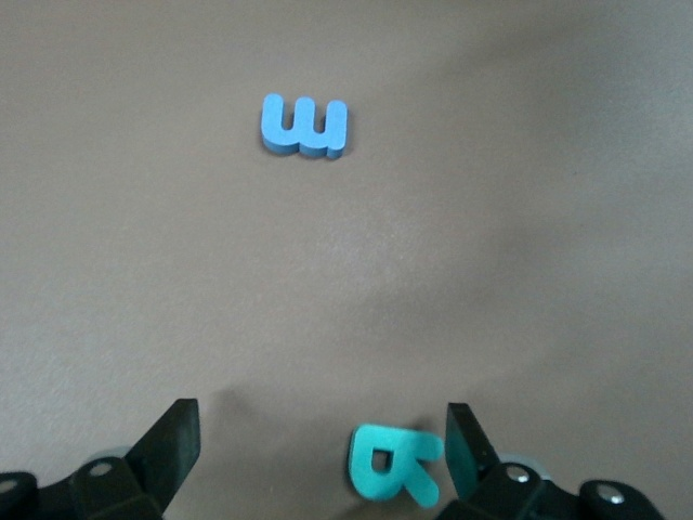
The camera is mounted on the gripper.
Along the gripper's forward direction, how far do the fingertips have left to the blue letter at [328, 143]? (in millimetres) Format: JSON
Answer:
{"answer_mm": 24}
